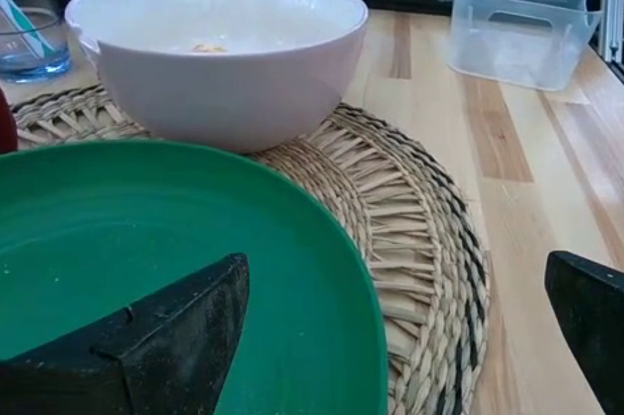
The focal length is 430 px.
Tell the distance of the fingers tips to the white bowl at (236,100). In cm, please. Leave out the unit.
16.4
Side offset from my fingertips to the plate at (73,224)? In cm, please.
left: 16.5
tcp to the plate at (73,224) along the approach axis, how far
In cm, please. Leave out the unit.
11.4
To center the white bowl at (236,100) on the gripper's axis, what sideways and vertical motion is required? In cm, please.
left: 7.8, up: 2.6
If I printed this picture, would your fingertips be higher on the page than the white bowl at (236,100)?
no
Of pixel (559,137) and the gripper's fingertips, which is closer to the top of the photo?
pixel (559,137)
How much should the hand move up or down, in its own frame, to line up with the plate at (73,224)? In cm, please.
down: 3.6
